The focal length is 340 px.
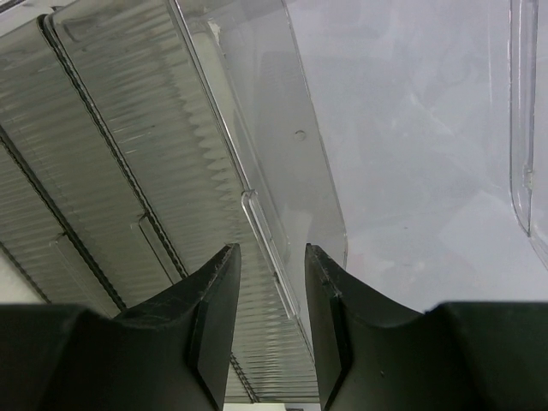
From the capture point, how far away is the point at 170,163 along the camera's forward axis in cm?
14.9

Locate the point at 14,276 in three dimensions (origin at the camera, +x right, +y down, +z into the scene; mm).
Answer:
(-149, 42, 193)

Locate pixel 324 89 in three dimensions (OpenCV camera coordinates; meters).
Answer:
(0.045, -0.096, 0.281)

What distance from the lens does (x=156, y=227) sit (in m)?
0.166

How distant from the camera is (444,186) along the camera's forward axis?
29.4cm

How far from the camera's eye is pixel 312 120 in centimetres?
29.6

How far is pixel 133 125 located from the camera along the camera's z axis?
0.145 metres

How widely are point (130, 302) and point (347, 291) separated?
0.494 ft

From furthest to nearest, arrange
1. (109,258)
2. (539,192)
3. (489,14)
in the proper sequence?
(539,192)
(489,14)
(109,258)

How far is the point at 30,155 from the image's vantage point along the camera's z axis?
16.0 cm

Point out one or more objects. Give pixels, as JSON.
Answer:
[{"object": "large clear plastic case", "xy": [128, 154]}]

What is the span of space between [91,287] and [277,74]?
212 millimetres

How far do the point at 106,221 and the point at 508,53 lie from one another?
0.282 metres

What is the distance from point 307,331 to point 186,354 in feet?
0.407

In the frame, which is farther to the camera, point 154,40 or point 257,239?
point 257,239

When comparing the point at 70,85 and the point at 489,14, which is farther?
the point at 489,14

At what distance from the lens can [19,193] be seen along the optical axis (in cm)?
17.2

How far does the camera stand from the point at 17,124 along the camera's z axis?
0.506ft
